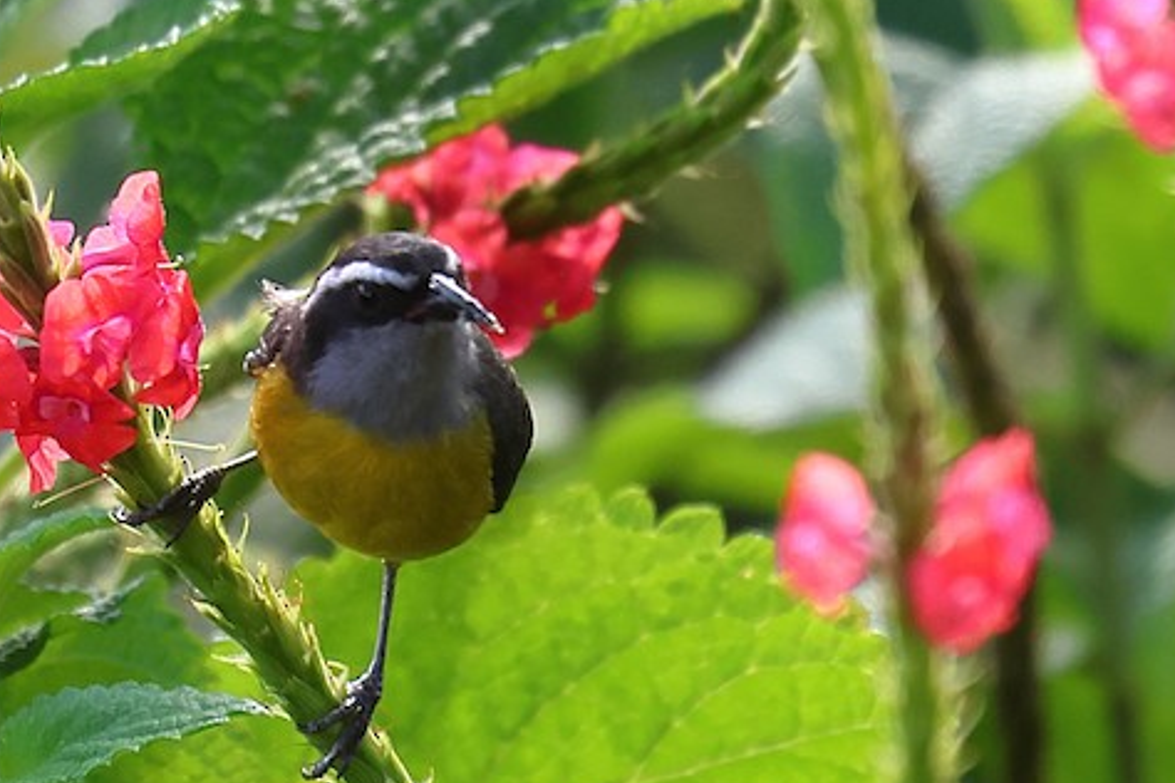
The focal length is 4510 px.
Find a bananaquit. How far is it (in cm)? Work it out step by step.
Position in the image: (375, 429)
Endpoints: (316, 774), (405, 231)
Size in the image = sqrt((405 - 316)^2 + (774 - 231)^2) = 550 px
Actual size: about 8.5 cm
Depth = focal length * actual size / size in the image = 4510 * 8.5 / 550 = 69.7 cm
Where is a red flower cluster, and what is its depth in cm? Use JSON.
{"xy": [78, 335], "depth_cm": 64.2}
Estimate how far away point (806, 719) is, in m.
0.768
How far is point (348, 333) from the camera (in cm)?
69.8
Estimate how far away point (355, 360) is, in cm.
69.8
